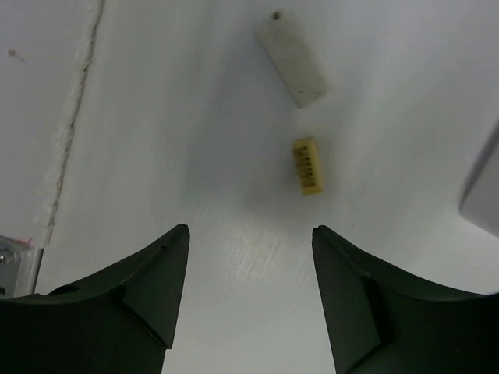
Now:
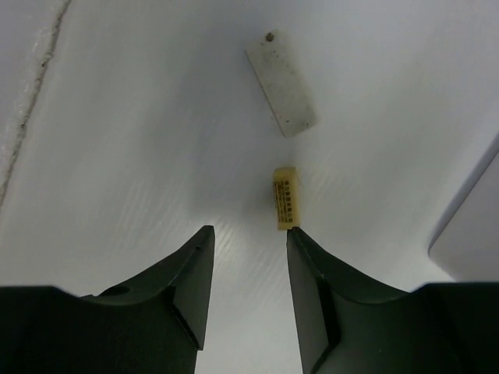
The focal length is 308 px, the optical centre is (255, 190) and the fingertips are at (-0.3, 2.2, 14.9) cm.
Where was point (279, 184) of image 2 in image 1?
[298, 150]
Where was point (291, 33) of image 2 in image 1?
[296, 11]
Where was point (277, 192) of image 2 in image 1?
[296, 158]
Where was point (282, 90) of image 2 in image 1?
[293, 63]
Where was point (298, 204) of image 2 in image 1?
[319, 169]
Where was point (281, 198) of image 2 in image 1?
[302, 164]
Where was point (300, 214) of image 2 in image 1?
[322, 178]
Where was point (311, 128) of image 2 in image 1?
[325, 97]
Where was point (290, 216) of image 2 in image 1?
[312, 181]
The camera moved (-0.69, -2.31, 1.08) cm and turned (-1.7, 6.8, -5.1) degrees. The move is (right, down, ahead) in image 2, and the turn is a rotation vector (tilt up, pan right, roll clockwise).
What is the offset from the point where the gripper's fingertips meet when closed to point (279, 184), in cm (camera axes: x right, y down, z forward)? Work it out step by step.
In image 1: (298, 150)
Lens distortion: small
Corrected for the turn = (298, 150) rotated by (1.7, -6.8, 5.1) degrees = (265, 143)
Parallax in y = 143 - 184 = -41 px
Pixels from centre = 143 - 190 = -47 px
Depth = (focal length × move down - pixels from centre × move ahead) / parallax = (308 × (-2.31) - (-47) × 1.08) / (-41) = (-711.48 - (-50.76)) / (-41) = -660.72 / (-41) = 16.1 cm
Right of the camera = (x - centre x) × depth / focal length = (279 - 255) × 16.1 / 308 = 1.3 cm
Down from the camera = (y - centre y) × depth / focal length = (184 - 190) × 16.1 / 308 = -0.3 cm
Offset = (right, down, depth) - fingertips = (1.3, -0.3, 16.1) - (-0.3, 2.2, 14.9) = (1.6, -2.5, 1.2) cm
Is that point where the fingertips would close? no
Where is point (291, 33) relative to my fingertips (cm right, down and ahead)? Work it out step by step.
In image 1: (296, 11)
Lens distortion: small
Corrected for the turn = (296, 11) rotated by (1.7, -6.8, 5.1) degrees = (276, 4)
Parallax in y = 4 - 33 = -29 px
Pixels from centre = 4 - 190 = -186 px
Depth = (focal length × move down - pixels from centre × move ahead) / parallax = (308 × (-2.31) - (-186) × 1.08) / (-29) = (-711.48 - (-200.88)) / (-29) = -510.6 / (-29) = 17.6 cm
Right of the camera = (x - centre x) × depth / focal length = (291 - 255) × 17.6 / 308 = 2.1 cm
Down from the camera = (y - centre y) × depth / focal length = (33 - 190) × 17.6 / 308 = -9.0 cm
Offset = (right, down, depth) - fingertips = (2.1, -9.0, 17.6) - (-0.3, 2.2, 14.9) = (2.4, -11.2, 2.7) cm
Is that point where the fingertips would close? no
